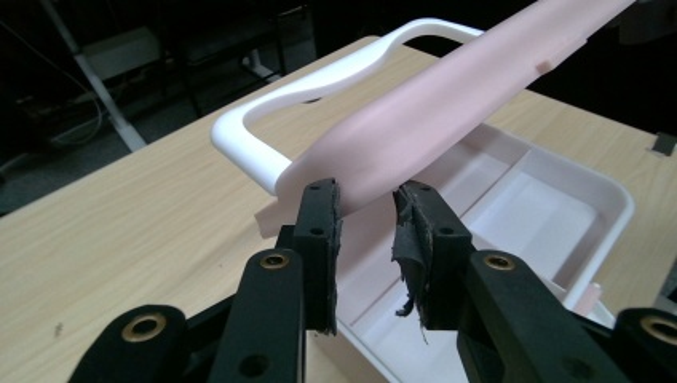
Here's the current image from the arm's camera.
Seen from the camera, the point at column 80, row 24 lies at a depth of 146.5 cm.
Of the point at column 130, row 136 and the point at column 262, row 273, the more remote from the camera is the point at column 130, row 136.
Along the camera's viewing axis, the point at column 291, row 136 is 52.1 cm out.
The distance of the point at column 123, row 187 from the point at column 213, row 150 is about 12.7 cm.
The camera is separated from the point at column 123, row 187 by 46.8 cm.
